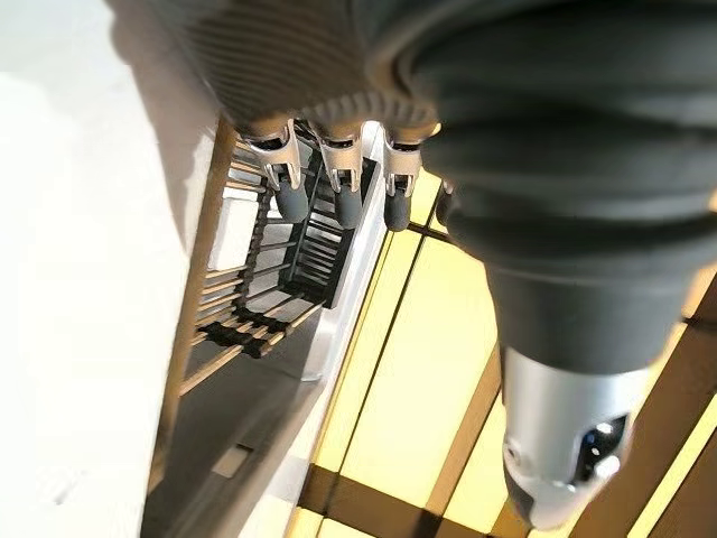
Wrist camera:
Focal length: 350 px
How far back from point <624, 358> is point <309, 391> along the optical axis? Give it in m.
approx. 0.563 meters
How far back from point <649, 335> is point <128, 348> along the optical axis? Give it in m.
approx. 0.057 meters
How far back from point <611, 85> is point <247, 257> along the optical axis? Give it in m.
approx. 0.320 meters
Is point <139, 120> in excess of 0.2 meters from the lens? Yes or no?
no
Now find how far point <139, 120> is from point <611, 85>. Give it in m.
approx. 0.106 meters
